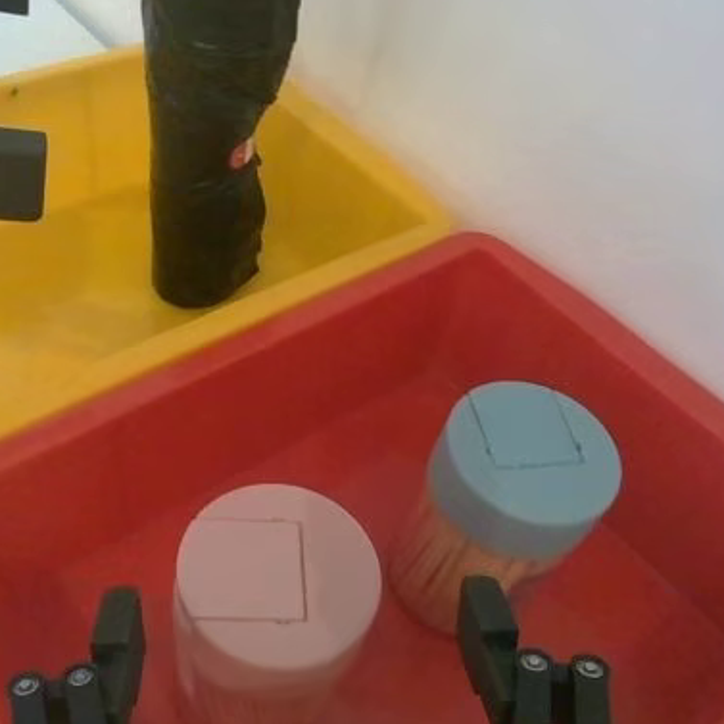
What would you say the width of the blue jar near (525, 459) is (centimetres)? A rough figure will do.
Just about 4 centimetres.
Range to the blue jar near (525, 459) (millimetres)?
That's 199 millimetres.
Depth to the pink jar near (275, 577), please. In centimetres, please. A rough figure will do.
Looks like 17 centimetres.
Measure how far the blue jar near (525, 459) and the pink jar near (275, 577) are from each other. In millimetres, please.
~76 millimetres
